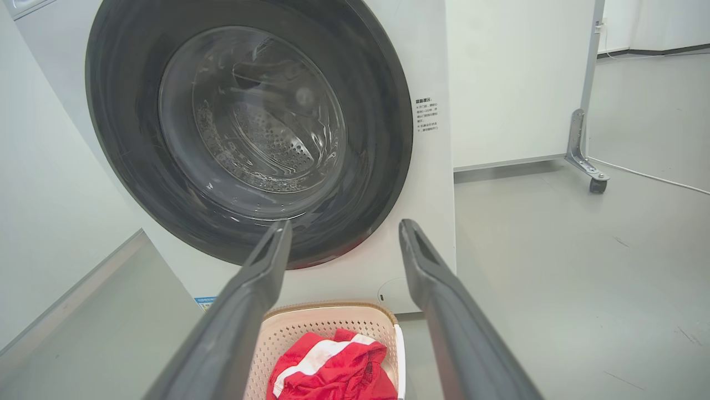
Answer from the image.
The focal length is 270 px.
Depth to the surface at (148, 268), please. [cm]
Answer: 108.9 centimetres.
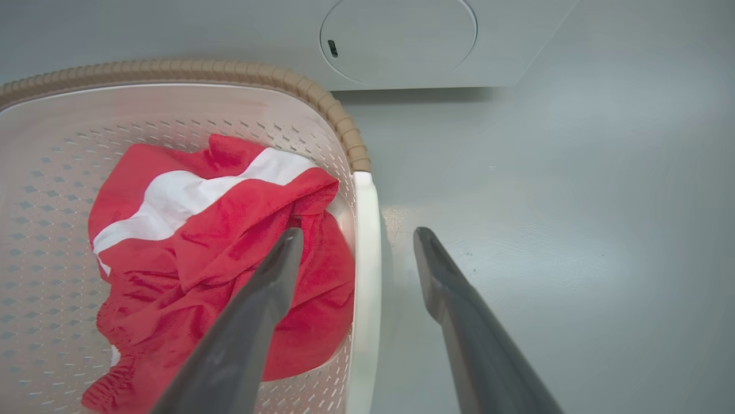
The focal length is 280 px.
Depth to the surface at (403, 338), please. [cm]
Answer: 25.7 centimetres.
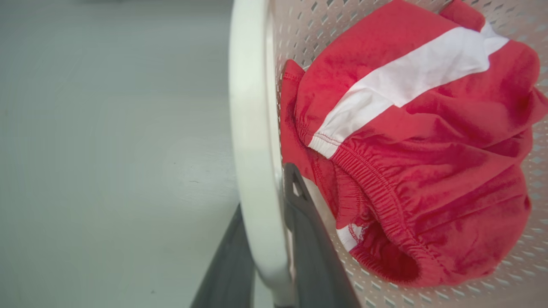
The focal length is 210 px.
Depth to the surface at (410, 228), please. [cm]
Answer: 14.7 centimetres.
